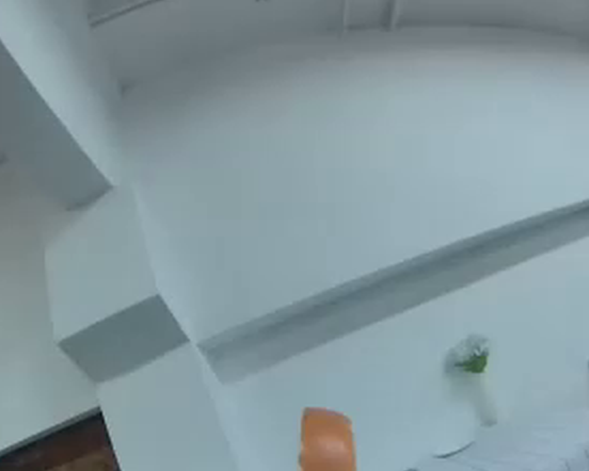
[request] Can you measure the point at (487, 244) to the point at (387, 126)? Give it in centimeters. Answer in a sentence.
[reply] The distance from the point at (487, 244) to the point at (387, 126) is 73 centimeters.
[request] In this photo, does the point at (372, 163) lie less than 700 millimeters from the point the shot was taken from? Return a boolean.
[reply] False
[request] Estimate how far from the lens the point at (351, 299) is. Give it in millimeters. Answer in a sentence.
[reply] From the lens, the point at (351, 299) is about 1270 millimeters away.
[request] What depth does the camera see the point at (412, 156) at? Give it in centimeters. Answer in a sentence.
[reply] The distance from the camera to the point at (412, 156) is 144 centimeters.
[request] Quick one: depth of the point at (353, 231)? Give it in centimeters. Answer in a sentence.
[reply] The range from the camera to the point at (353, 231) is 125 centimeters.
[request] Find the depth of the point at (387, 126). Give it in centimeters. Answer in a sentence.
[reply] The point at (387, 126) is at a depth of 154 centimeters.
